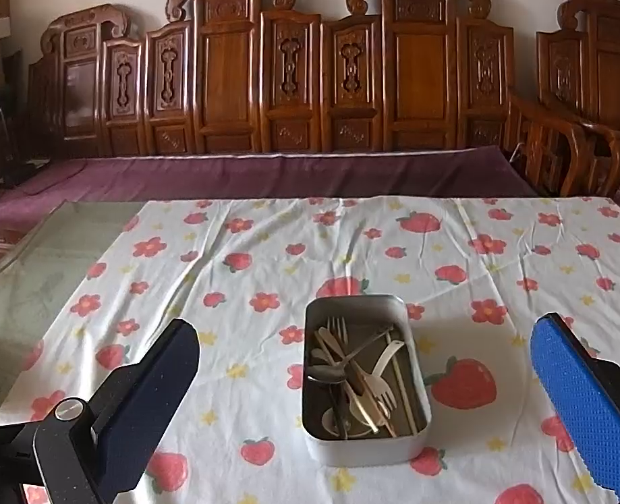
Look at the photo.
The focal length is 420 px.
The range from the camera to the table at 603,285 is 22 in.
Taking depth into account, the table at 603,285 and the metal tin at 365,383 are 17 in apart.
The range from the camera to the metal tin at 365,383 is 17 in.
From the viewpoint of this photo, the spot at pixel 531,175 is 44 in away.
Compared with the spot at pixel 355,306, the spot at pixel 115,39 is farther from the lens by 35 in.
